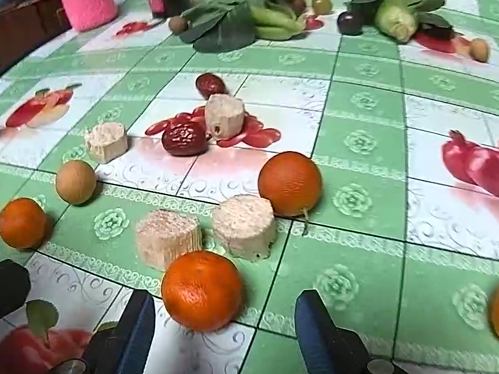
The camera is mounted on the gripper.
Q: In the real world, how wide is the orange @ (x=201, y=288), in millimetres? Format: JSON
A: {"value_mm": 32}
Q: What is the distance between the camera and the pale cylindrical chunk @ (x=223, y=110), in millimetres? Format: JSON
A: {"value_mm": 219}
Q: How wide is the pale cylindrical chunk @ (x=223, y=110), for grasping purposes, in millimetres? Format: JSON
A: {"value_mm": 24}
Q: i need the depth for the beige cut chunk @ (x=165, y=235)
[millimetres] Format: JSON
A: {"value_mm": 160}
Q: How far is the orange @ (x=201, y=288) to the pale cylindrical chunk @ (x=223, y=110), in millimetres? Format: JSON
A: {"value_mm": 127}
